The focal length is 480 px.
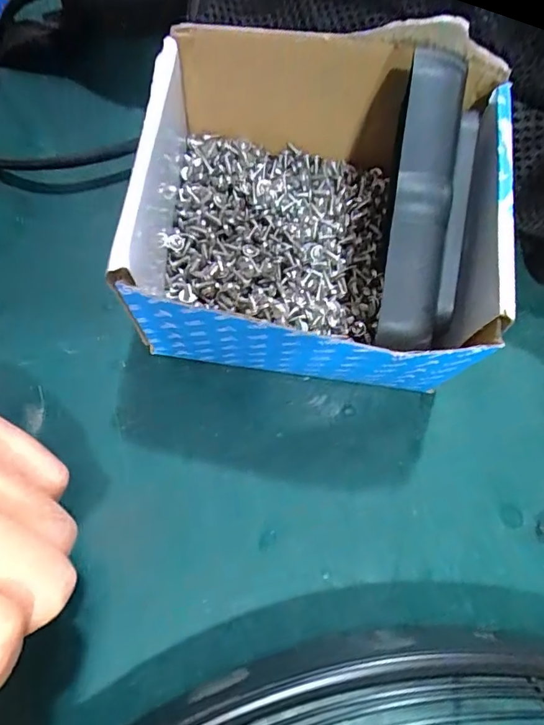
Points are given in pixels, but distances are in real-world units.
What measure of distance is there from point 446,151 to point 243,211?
0.088 metres

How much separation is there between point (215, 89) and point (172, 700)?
0.834 ft

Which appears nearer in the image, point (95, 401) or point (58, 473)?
point (58, 473)

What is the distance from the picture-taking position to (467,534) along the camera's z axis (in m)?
0.204

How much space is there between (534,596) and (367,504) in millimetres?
75

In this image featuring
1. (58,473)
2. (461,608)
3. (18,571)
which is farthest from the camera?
(461,608)

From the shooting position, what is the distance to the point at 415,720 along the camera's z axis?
0.182m

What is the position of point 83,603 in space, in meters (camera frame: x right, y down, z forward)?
(-0.074, 0.095, 0.191)

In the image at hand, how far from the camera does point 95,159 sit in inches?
9.10

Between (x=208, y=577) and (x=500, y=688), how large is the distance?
12.0 cm

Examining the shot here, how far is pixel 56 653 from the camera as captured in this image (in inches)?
7.29

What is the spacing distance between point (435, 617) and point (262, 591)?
0.228ft

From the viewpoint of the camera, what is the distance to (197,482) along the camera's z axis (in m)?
0.205

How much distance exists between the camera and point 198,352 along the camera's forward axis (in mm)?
204

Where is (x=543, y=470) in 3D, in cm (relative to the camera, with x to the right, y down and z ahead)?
(12.0, 4.7, 21.3)

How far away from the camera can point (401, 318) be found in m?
0.170

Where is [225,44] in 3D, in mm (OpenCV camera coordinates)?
(-18, -126, 191)

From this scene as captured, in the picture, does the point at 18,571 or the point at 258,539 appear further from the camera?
the point at 258,539

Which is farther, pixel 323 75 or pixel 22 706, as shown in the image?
pixel 323 75

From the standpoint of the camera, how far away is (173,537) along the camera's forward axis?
201mm

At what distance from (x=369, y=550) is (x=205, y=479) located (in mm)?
74

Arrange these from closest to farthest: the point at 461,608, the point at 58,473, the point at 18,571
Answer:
1. the point at 18,571
2. the point at 58,473
3. the point at 461,608

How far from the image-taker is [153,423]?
211 millimetres
